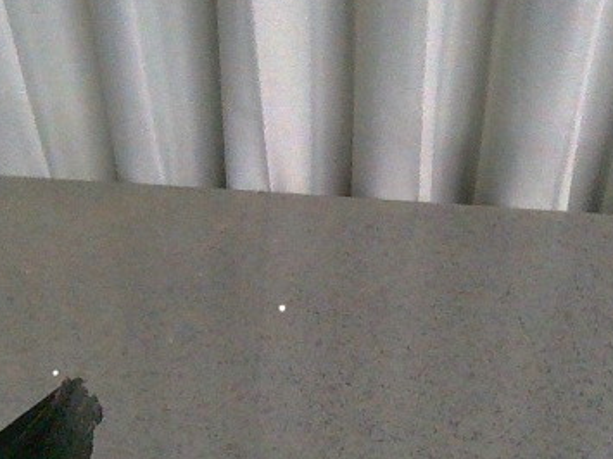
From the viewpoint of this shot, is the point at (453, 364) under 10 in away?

No

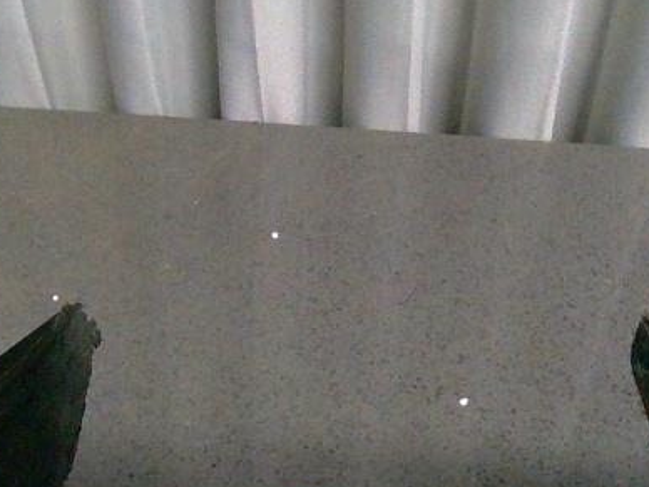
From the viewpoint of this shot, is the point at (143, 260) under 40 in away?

Yes

